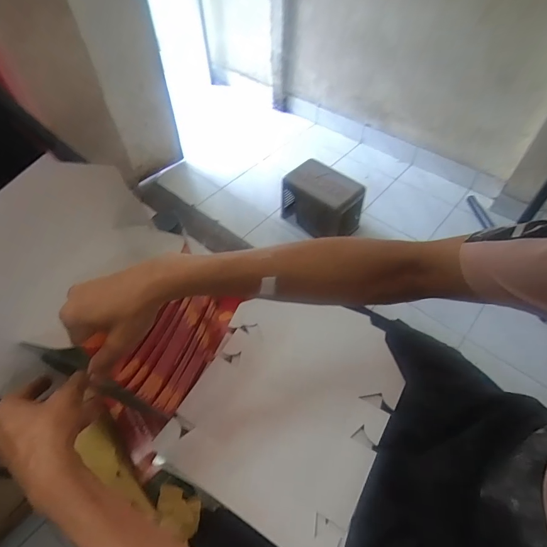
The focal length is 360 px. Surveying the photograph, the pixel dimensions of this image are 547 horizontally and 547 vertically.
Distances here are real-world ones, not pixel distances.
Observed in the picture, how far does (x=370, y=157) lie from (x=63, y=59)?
1311 mm

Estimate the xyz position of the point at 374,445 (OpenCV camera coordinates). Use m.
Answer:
(0.148, 0.252, 0.523)

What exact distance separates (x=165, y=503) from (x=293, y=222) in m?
1.242

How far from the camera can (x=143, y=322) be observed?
1.088 feet

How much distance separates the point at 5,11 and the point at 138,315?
3.972 feet

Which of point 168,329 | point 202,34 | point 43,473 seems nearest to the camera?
point 43,473

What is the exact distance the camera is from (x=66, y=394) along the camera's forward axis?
0.331 meters

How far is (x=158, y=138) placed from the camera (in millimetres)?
1573

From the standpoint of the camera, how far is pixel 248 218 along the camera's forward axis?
1.660 metres

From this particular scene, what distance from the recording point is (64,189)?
0.411 m

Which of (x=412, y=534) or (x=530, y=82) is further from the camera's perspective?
(x=530, y=82)

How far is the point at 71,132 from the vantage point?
1366mm

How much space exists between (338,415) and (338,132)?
172.7 cm

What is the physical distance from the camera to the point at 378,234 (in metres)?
1.557

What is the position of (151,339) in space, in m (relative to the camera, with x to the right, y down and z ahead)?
(-0.142, 0.076, 0.416)

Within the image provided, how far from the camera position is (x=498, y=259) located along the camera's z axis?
29.6 centimetres

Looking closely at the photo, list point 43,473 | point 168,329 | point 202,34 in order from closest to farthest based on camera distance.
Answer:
point 43,473, point 168,329, point 202,34

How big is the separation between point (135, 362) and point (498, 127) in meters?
1.571

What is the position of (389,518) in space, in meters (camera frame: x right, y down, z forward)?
(0.147, 0.311, 0.454)

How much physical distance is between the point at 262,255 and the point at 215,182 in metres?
1.452

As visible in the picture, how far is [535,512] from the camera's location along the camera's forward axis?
37.3 centimetres

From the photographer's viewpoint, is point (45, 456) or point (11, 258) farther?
point (11, 258)
